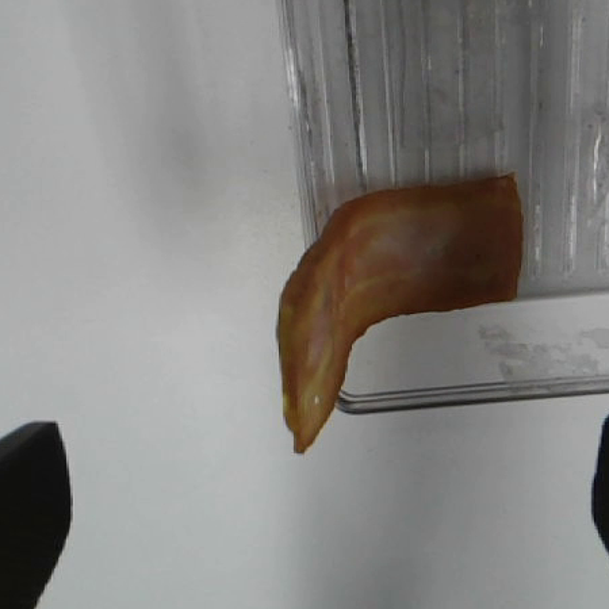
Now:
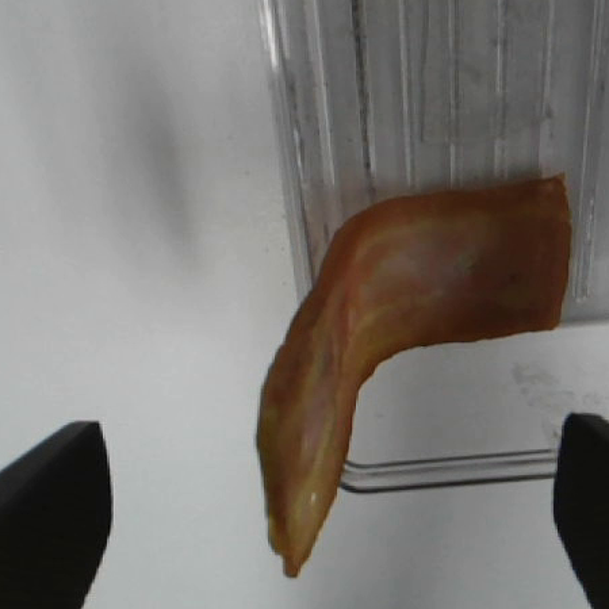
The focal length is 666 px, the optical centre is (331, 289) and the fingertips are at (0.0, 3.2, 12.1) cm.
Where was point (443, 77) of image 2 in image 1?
[417, 98]
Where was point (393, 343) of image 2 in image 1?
[381, 309]
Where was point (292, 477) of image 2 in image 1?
[302, 371]
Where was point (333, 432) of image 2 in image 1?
[332, 359]
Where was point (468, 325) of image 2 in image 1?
[443, 296]
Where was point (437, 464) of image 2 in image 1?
[416, 393]
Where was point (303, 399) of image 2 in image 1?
[311, 316]
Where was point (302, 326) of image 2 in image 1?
[309, 260]
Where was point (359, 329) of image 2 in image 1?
[353, 292]
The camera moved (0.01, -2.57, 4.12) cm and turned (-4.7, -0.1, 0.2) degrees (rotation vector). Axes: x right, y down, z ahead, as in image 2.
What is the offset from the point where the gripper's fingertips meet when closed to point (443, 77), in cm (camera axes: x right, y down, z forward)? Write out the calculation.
Same point in image 1: (417, 98)
Lens distortion: small
Corrected for the turn = (417, 98) rotated by (4.7, 0.1, -0.2) degrees = (420, 37)
Parallax in y = 37 - 77 = -40 px
Pixels from centre = 37 - 289 = -252 px
Depth = (focal length * move down - pixels from centre * move ahead) / parallax = (666 * (-2.57) - (-252) * 4.12) / (-40) = (-1711.62 - (-1038.24)) / (-40) = -673.38 / (-40) = 16.8 cm
Right of the camera = (x - centre x) * depth / focal length = (443 - 331) * 16.8 / 666 = 2.8 cm
Down from the camera = (y - centre y) * depth / focal length = (77 - 289) * 16.8 / 666 = -5.3 cm
Offset = (right, down, depth) - fingertips = (2.8, -5.3, 16.8) - (0.0, 3.2, 12.1) = (2.8, -8.5, 4.7) cm
Would closing now pinch that exact spot? no
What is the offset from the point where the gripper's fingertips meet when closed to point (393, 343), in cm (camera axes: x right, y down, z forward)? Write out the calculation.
Same point in image 1: (381, 309)
Lens distortion: small
Corrected for the turn = (381, 309) rotated by (4.7, 0.1, -0.2) degrees = (382, 254)
Parallax in y = 254 - 343 = -89 px
Pixels from centre = 254 - 289 = -35 px
Depth = (focal length * move down - pixels from centre * move ahead) / parallax = (666 * (-2.57) - (-35) * 4.12) / (-89) = (-1711.62 - (-144.2)) / (-89) = -1567.42 / (-89) = 17.6 cm
Right of the camera = (x - centre x) * depth / focal length = (393 - 331) * 17.6 / 666 = 1.6 cm
Down from the camera = (y - centre y) * depth / focal length = (343 - 289) * 17.6 / 666 = 1.4 cm
Offset = (right, down, depth) - fingertips = (1.6, 1.4, 17.6) - (0.0, 3.2, 12.1) = (1.6, -1.8, 5.5) cm
Would closing now pinch that exact spot? no
